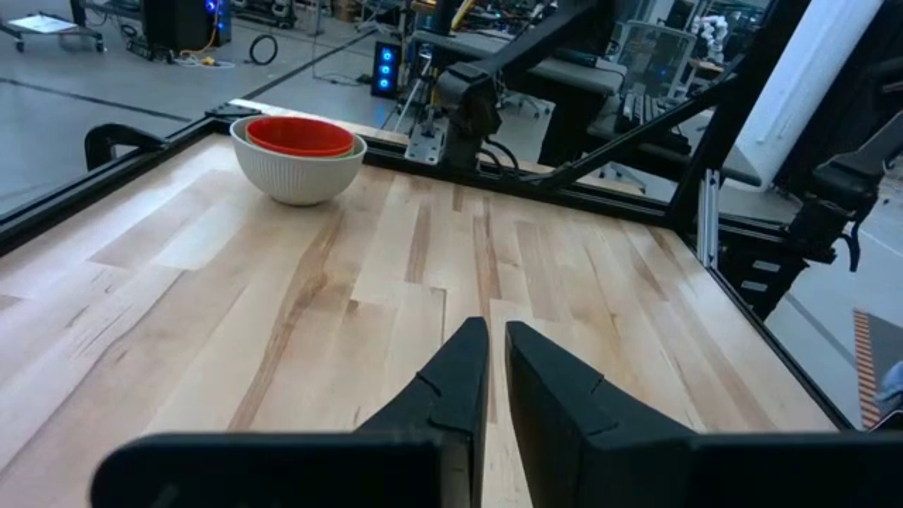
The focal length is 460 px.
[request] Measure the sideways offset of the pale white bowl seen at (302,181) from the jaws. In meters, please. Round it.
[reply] Left: 0.17 m
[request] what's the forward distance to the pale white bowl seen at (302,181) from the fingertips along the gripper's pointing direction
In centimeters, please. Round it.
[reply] 39 cm
